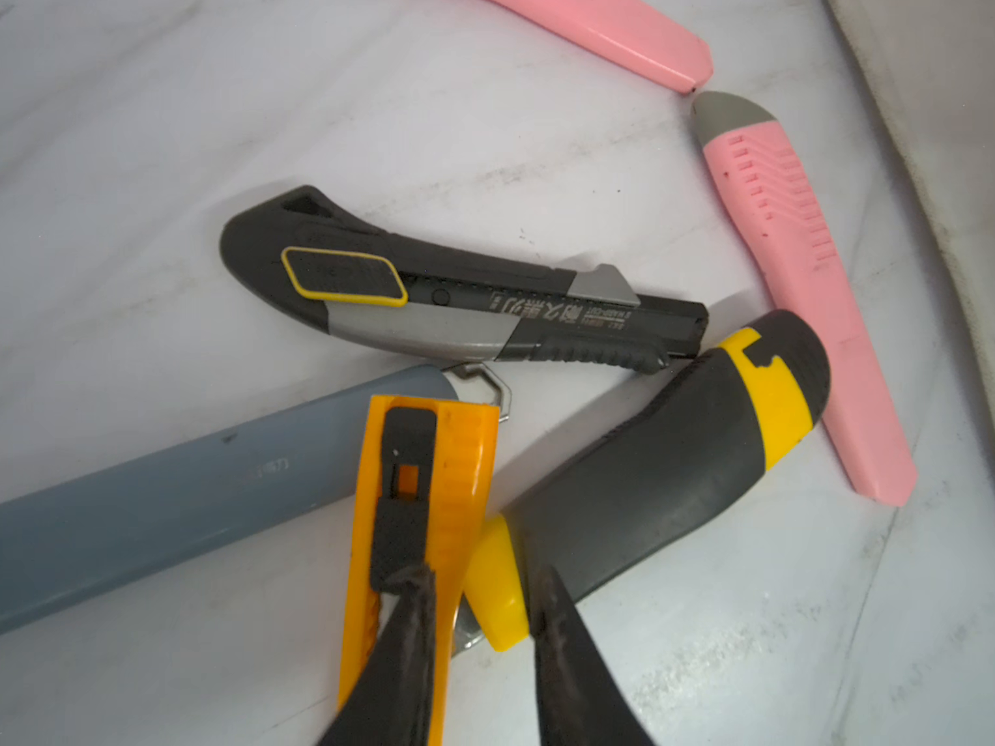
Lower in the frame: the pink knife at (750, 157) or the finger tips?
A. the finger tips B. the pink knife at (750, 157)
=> A.
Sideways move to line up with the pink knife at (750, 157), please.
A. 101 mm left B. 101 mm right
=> B.
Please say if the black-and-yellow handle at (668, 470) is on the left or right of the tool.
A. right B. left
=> A.
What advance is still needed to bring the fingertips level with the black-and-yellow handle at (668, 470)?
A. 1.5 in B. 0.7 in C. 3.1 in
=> A.
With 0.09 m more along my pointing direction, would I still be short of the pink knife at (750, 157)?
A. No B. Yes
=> B.
